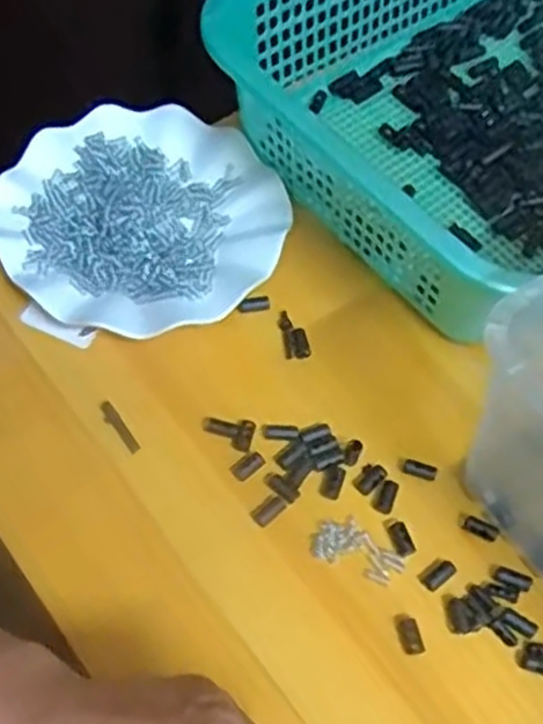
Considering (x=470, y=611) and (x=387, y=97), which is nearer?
(x=470, y=611)

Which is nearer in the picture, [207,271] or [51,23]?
[207,271]

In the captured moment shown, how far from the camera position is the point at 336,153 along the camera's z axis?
0.49 m

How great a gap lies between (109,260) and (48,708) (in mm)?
297

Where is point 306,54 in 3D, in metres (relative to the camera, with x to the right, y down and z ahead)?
(0.022, -0.214, 0.591)

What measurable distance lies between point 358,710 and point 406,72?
0.46 metres

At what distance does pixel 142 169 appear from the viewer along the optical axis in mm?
550

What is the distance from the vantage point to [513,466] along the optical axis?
44.7 cm

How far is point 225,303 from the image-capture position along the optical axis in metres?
0.49

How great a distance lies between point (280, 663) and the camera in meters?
0.40

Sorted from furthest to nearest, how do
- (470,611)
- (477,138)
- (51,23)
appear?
(51,23) > (477,138) > (470,611)

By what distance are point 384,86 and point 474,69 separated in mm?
69

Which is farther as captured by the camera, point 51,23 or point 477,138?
point 51,23

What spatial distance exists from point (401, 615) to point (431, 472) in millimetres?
87

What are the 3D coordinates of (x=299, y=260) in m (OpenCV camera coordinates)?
(0.016, -0.062, 0.515)

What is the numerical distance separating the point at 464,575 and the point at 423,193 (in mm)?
271

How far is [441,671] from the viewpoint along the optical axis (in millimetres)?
396

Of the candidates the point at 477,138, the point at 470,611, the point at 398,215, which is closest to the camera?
the point at 470,611

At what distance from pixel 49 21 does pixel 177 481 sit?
0.53 meters

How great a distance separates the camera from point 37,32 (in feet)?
2.56

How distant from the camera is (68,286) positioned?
0.49 m

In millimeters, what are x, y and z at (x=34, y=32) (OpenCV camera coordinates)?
(-228, -309, 778)

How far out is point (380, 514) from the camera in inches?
17.28
